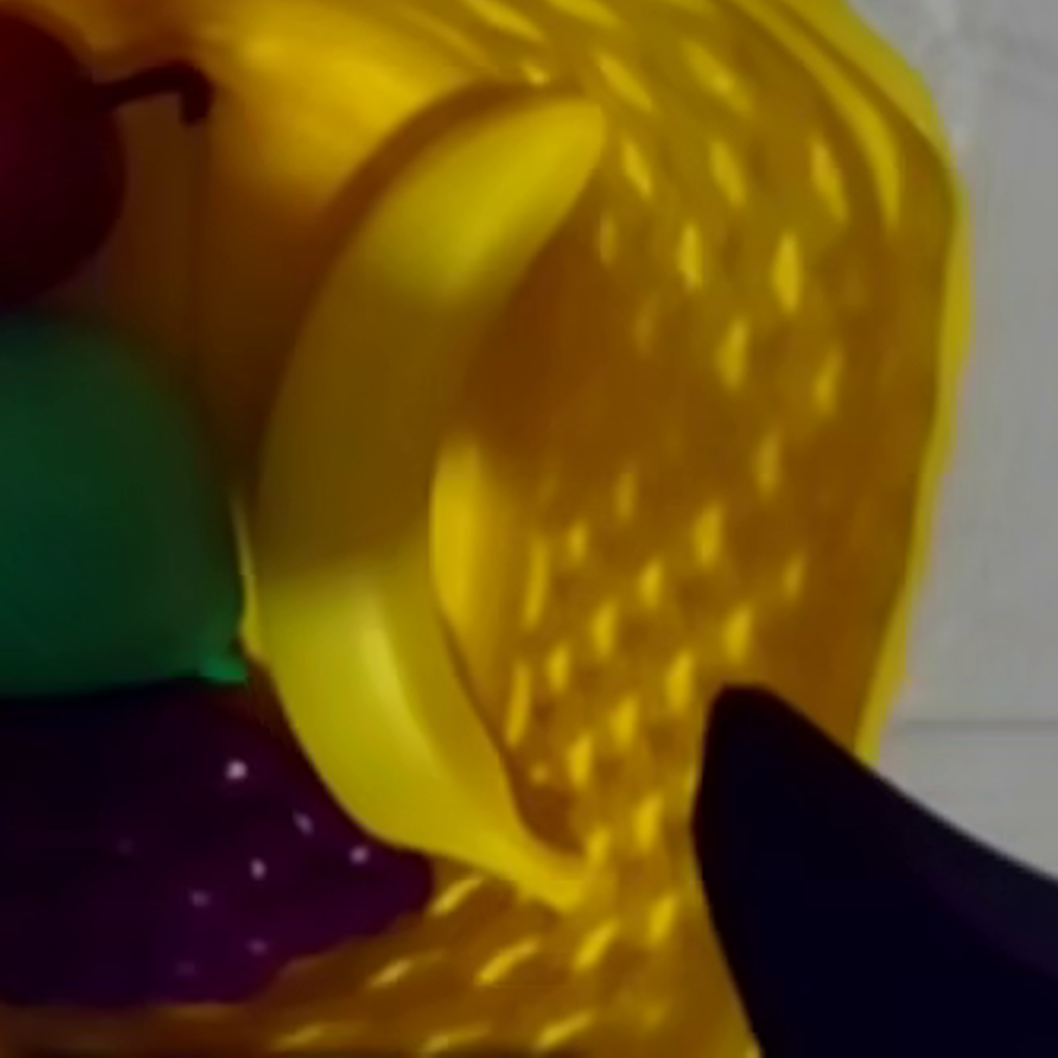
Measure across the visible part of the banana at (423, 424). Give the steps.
Physical span ≈ 13.0 cm
Edge pixels: (412, 846), (431, 137)
Span in pixels = √((431 − 412)² + (846 − 137)²) = 709 px
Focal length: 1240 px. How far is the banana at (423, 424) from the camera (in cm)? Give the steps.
Depth = focal length × physical span ÷ span in pixels = 1240 × 13.0 ÷ 709 = 22.7 cm
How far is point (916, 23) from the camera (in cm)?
23.8
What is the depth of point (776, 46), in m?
0.14
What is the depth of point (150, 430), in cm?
18.4
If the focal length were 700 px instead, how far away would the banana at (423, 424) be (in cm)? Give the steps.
Depth = focal length × physical span ÷ span in pixels = 700 × 13.0 ÷ 709 = 12.8 cm
